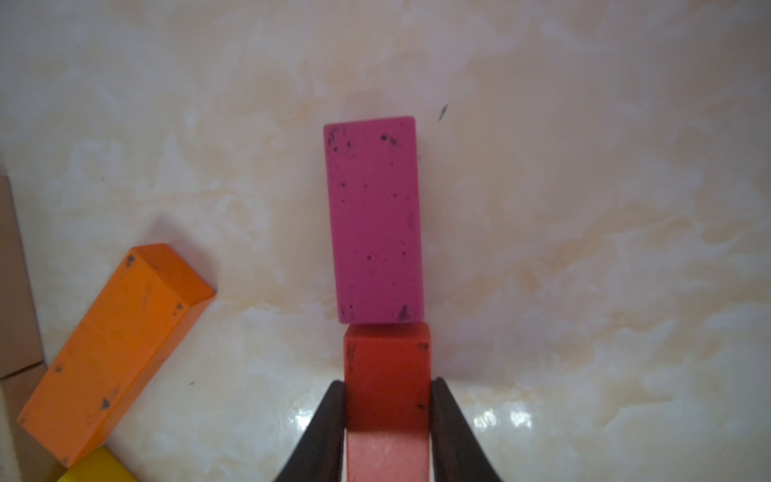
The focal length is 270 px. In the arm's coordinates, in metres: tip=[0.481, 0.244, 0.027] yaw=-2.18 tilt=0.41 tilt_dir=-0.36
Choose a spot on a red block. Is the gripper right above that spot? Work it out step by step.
Red block: pixel (388, 366)
Spot straight below the gripper: (383, 395)
Error right in the picture ≈ 0.002 m
Error up in the picture ≈ 0.015 m
Picture right, in the arm's axes = (cos(yaw), sin(yaw)) = (cos(-2.18), sin(-2.18)) = (-0.572, -0.820)
Picture up, in the arm's axes = (-sin(yaw), cos(yaw)) = (0.820, -0.572)
Move = error right × picture right + error up × picture up = 0.002 × (-0.572, -0.820) + 0.015 × (0.820, -0.572) = (0.011, -0.010) m
Goal = tip + move = (0.481, 0.244) + (0.011, -0.010) = (0.492, 0.234) m
Distance to move = √(0.011² + (-0.010)²) = 0.015 m
Lined up (within 0.02 m)? 0.015 < 0.02, so yes
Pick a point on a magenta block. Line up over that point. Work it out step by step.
Magenta block: pixel (374, 216)
Spot straight below the gripper: (383, 395)
Error right in the picture ≈ -0.003 m
Error up in the picture ≈ 0.059 m
Picture right, in the arm's axes = (cos(yaw), sin(yaw)) = (cos(-2.18), sin(-2.18)) = (-0.572, -0.820)
Picture up, in the arm's axes = (-sin(yaw), cos(yaw)) = (0.820, -0.572)
Move = error right × picture right + error up × picture up = -0.003 × (-0.572, -0.820) + 0.059 × (0.820, -0.572) = (0.050, -0.031) m
Goal = tip + move = (0.481, 0.244) + (0.050, -0.031) = (0.531, 0.213) m
Distance to move = √(0.050² + (-0.031)²) = 0.059 m
Lined up already (within 0.02 m)? 0.059 ≥ 0.02, so no
